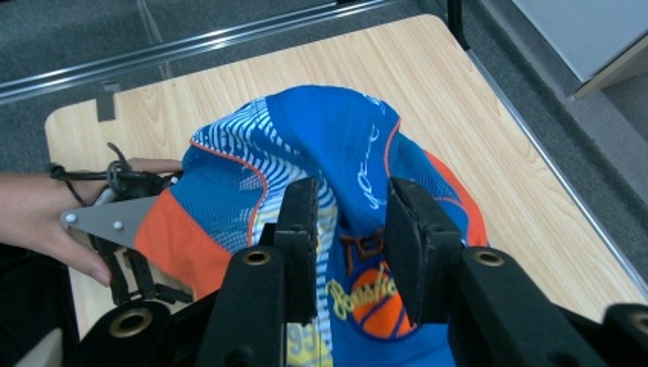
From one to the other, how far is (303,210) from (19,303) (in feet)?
1.572

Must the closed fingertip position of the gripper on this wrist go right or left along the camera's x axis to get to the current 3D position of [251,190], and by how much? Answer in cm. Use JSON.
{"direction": "left", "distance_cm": 4.3}

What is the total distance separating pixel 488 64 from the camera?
1333 millimetres

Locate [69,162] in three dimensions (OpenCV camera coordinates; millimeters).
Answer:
(-308, -26, 401)

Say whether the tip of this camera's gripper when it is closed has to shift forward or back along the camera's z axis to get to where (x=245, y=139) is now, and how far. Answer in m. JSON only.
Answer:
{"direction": "forward", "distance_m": 0.040}

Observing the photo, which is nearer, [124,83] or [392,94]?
[392,94]

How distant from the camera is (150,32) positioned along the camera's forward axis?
4.151 ft

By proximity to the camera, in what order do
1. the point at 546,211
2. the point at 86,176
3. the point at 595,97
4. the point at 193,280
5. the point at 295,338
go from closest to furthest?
the point at 295,338 < the point at 193,280 < the point at 86,176 < the point at 546,211 < the point at 595,97

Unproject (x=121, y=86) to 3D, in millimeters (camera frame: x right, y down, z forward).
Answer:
(-725, -353, 1187)

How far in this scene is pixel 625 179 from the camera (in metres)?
1.183

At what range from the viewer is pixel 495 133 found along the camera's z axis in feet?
1.554

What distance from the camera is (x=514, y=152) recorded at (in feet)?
1.524

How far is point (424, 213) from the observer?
80 millimetres

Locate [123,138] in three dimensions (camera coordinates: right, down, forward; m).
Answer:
(-0.252, -0.058, 0.417)

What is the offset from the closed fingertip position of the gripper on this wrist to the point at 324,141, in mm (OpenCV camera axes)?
(-8, -26, 26)

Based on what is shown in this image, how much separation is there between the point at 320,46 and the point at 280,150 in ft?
1.344

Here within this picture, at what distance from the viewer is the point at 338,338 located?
124mm

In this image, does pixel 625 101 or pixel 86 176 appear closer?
pixel 86 176

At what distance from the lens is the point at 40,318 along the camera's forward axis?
38.0cm

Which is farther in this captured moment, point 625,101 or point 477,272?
point 625,101

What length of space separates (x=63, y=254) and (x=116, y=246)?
0.141ft

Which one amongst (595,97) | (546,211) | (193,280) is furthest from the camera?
(595,97)

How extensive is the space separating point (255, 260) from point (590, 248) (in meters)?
0.503

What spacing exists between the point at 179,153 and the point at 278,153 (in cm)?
31.3

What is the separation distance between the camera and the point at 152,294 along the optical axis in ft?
1.019

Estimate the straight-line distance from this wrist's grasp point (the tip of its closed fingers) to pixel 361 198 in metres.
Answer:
0.018

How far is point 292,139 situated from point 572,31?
5.025 ft
